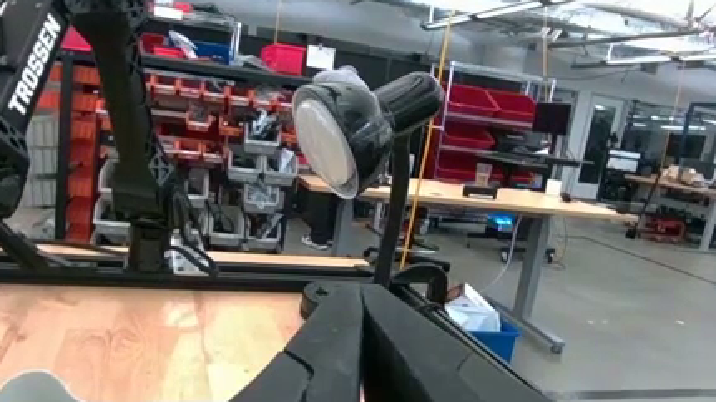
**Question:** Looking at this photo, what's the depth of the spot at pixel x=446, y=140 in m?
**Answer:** About 4.10 meters.

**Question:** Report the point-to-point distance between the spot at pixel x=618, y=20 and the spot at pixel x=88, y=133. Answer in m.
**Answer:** About 5.13 meters.

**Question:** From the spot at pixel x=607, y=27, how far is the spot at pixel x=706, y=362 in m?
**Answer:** About 3.57 meters.

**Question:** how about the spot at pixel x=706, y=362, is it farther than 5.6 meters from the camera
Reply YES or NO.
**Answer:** NO.

